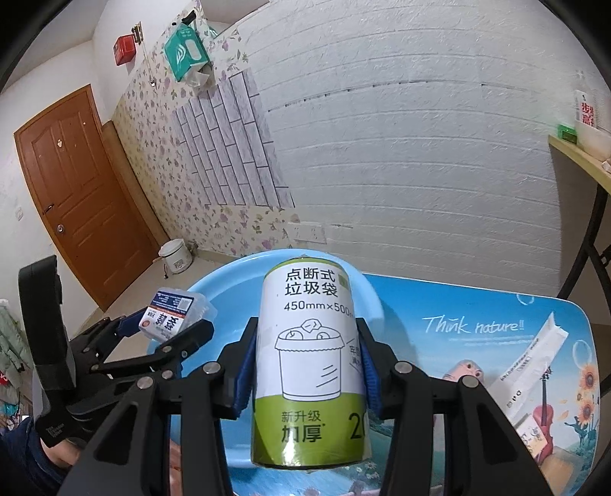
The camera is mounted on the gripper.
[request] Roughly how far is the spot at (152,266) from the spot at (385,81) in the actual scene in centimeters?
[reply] 234.4 centimeters.
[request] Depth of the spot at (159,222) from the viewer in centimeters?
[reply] 188.6 centimeters.
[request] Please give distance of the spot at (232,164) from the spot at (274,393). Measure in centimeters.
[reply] 105.5 centimeters.
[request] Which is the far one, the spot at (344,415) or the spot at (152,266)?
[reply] The spot at (152,266).
